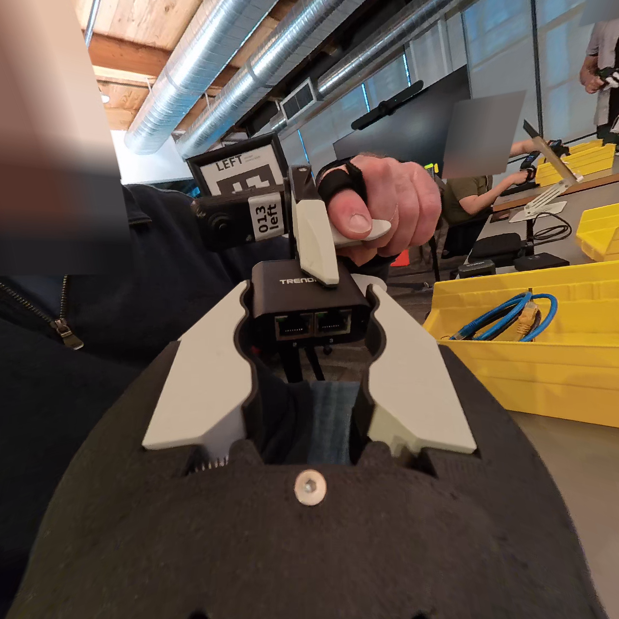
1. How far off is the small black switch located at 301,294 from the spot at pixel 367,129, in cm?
Roughly 408.1 centimeters.
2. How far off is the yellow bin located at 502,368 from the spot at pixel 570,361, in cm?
Roughly 5.5 centimeters.
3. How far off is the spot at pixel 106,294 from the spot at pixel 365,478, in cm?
Roughly 30.8 centimeters.
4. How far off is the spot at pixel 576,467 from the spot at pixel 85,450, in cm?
Roughly 36.3 centimeters.
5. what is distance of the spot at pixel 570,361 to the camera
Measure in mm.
243 millimeters.
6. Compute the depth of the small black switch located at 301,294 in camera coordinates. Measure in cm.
Roughly 11.6 centimeters from the viewpoint.
